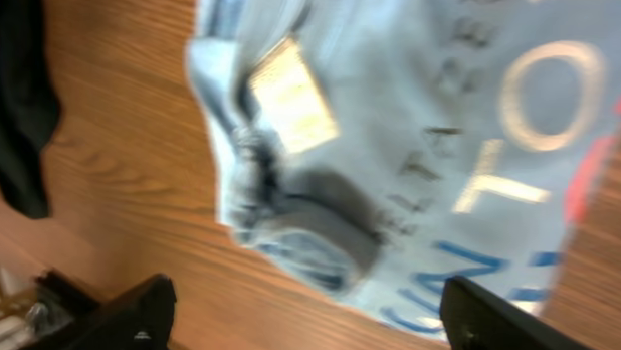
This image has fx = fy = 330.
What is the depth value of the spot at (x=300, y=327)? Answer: 272 mm
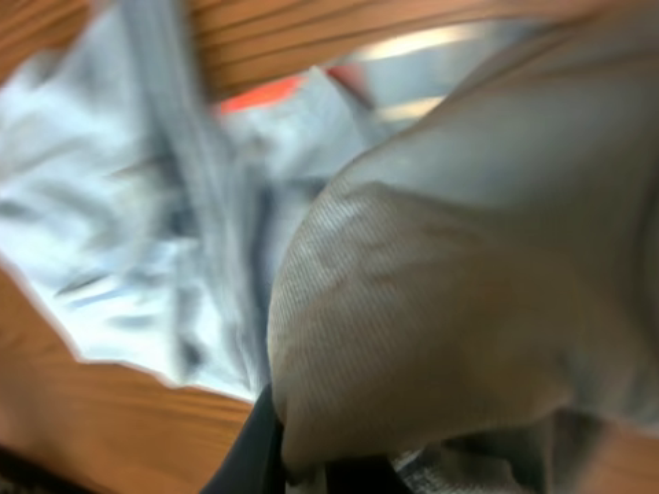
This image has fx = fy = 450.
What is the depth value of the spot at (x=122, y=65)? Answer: 206 mm
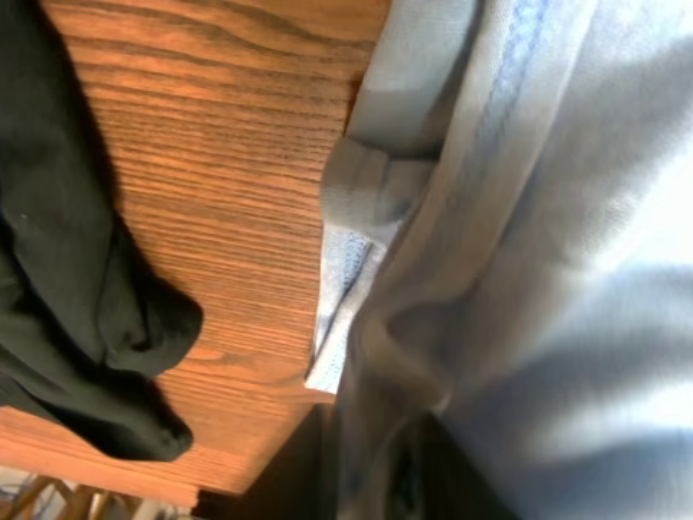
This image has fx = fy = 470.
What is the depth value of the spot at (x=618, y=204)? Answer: 113 mm
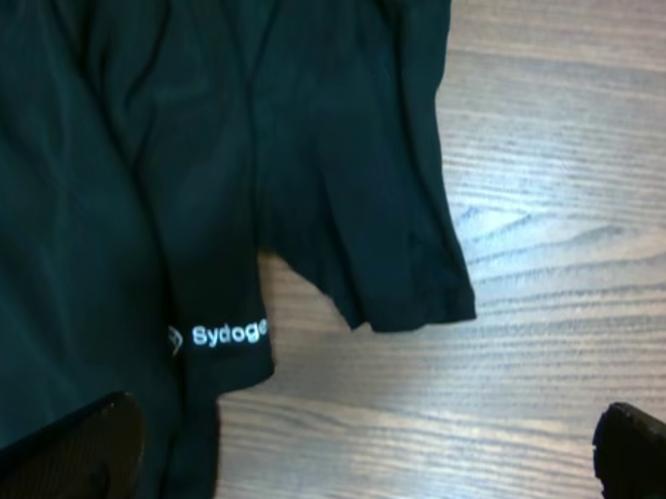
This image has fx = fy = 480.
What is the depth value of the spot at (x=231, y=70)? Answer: 265 mm
